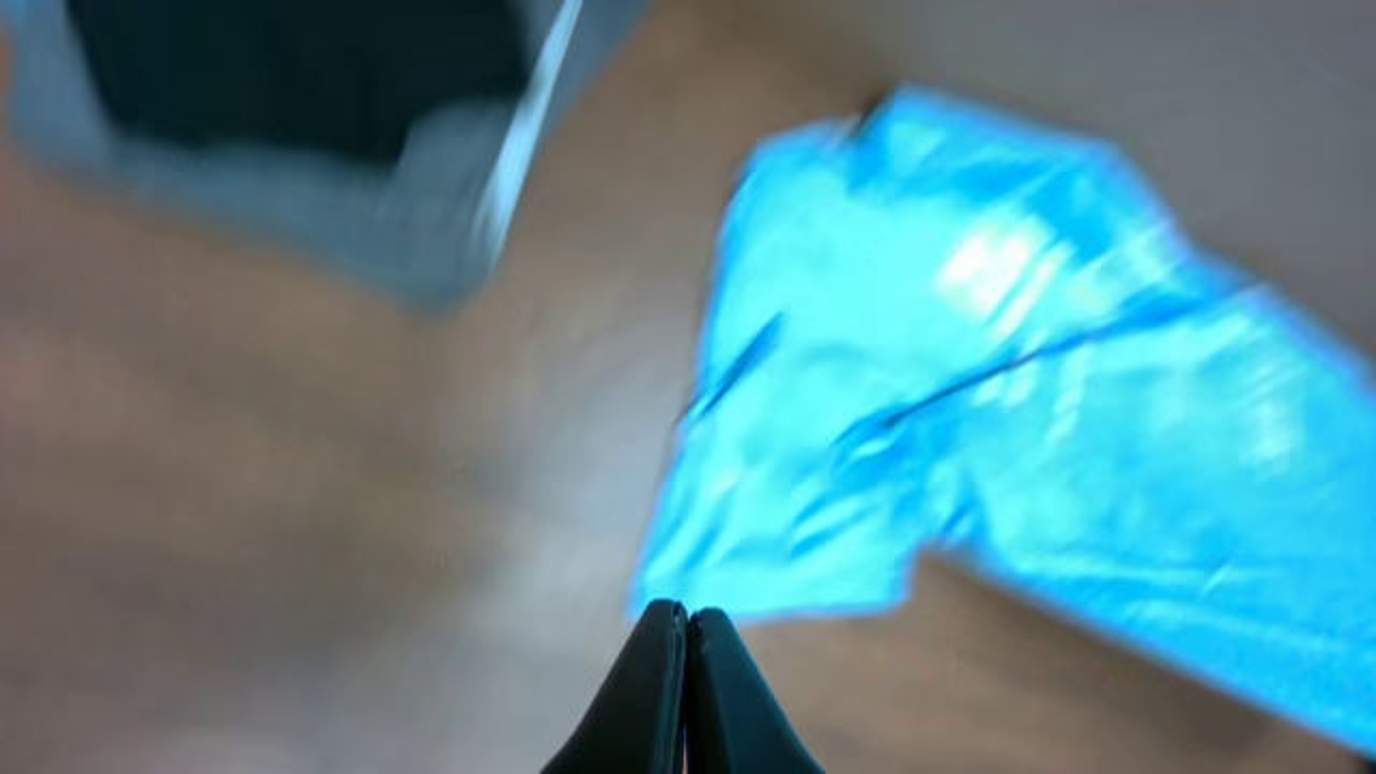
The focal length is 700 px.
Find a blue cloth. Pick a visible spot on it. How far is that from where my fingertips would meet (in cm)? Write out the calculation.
Where the fingertips would meet: at (683, 636), depth: about 9.5 cm
Blue cloth: at (1005, 385), depth: about 53.2 cm
Forward = object depth - fingertip depth = 53.2 - 9.5 = 43.7 cm
Right of the fingertips: about 24.1 cm
Down from the fingertips: about -3.6 cm
Total distance = sqrt(forward^2 + right^2 + down^2) = sqrt(43.7^2 + 24.1^2 + (-3.6)^2) = 50.0 cm
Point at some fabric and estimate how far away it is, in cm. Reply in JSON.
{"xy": [293, 74], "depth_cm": 33.8}
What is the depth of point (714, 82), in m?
0.505
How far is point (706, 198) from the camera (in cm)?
49.3
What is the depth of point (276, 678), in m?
0.386
